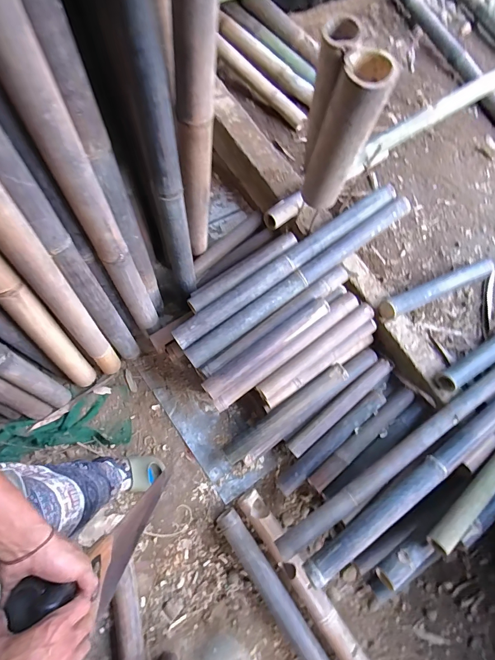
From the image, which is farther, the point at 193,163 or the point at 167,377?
the point at 167,377

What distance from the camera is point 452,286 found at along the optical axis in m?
1.236

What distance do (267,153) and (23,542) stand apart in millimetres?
1378

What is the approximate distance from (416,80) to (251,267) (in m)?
1.313

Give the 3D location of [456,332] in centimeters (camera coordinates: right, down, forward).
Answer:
(77.5, 0.8, 131.1)

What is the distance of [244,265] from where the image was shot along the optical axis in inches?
47.95

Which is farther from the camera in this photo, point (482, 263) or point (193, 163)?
point (482, 263)

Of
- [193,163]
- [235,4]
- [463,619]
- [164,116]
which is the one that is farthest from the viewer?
[235,4]

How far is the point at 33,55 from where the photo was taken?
1.741 ft

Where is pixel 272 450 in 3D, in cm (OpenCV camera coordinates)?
(9.0, 42.8, 125.8)

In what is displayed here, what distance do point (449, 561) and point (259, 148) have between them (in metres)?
1.647

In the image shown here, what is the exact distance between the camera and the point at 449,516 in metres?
0.954

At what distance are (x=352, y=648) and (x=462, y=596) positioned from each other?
0.421 metres

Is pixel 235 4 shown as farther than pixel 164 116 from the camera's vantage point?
Yes

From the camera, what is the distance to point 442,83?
5.429 feet

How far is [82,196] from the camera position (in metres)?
0.751

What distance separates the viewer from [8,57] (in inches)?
20.41

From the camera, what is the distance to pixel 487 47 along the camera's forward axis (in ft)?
5.749

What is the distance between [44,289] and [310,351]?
0.770 meters

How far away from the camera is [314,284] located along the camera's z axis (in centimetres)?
120.7

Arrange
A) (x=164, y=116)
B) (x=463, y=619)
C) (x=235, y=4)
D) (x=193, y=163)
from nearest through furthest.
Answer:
1. (x=164, y=116)
2. (x=193, y=163)
3. (x=463, y=619)
4. (x=235, y=4)

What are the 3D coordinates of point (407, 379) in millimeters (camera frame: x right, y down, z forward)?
(570, 175, 1258)

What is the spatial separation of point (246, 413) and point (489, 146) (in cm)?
157.2
